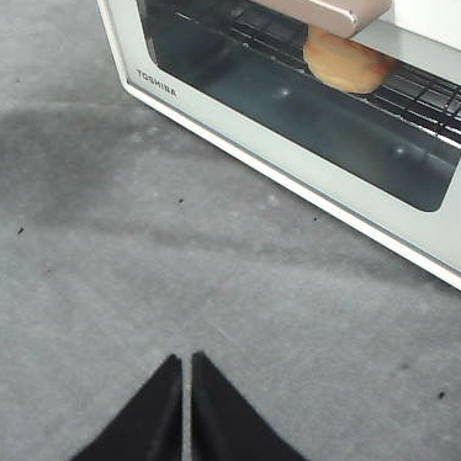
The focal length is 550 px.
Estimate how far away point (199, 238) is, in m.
0.40
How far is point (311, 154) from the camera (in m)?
0.35
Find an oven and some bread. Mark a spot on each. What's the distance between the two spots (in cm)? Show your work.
Oven: pixel (216, 49), depth ≈ 45.7 cm
Bread: pixel (344, 64), depth ≈ 29.9 cm
Gap across the image ≈ 8.6 cm
Depth gap = 45.7 - 29.9 = 15.8 cm
Straight-line distance = √(gap across the image² + depth gap²) = √(8.6² + 15.8²) = 18.0 cm
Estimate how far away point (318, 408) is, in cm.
32.1
